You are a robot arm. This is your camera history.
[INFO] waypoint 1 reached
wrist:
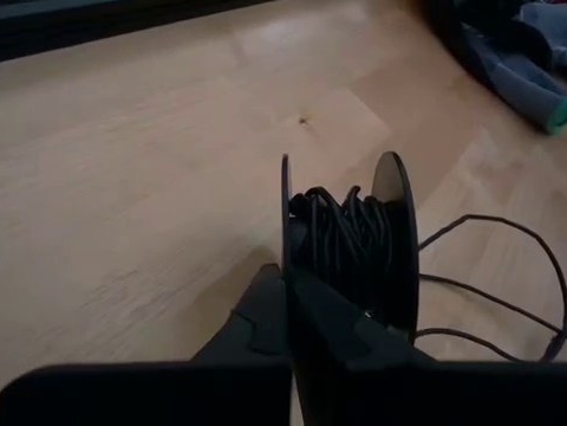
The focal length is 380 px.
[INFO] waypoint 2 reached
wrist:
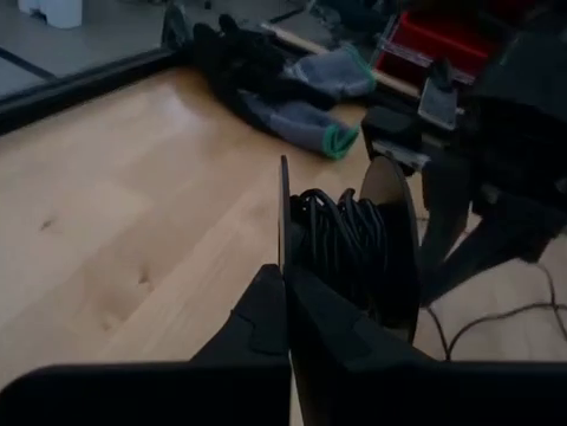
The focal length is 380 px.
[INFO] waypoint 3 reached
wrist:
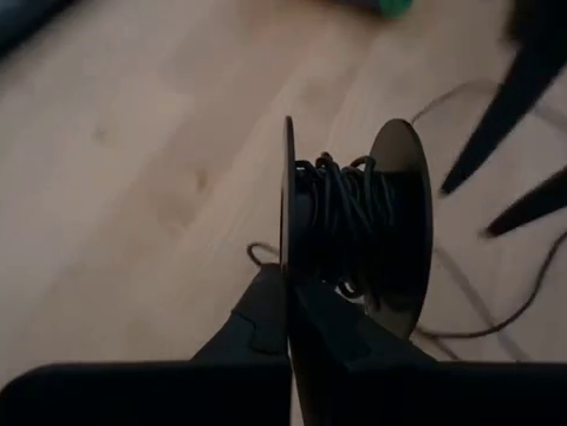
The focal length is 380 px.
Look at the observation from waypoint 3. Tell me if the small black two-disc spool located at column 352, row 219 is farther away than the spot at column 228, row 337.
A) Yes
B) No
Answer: A
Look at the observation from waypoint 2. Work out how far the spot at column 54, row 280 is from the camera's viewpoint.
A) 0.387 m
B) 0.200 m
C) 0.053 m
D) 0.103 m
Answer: B
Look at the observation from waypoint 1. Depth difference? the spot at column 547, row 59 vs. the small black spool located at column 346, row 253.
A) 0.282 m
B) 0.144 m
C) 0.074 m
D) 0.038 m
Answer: A
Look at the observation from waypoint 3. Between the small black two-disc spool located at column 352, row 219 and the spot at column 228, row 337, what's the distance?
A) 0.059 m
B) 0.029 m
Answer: A
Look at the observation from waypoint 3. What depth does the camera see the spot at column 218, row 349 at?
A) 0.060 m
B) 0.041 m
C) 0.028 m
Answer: A
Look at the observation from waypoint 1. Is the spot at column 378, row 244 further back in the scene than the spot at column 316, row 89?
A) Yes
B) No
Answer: B
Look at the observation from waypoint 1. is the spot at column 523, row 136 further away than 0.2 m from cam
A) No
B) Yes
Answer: B
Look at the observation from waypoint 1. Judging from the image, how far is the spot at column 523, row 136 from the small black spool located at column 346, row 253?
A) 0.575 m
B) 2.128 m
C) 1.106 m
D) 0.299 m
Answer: D
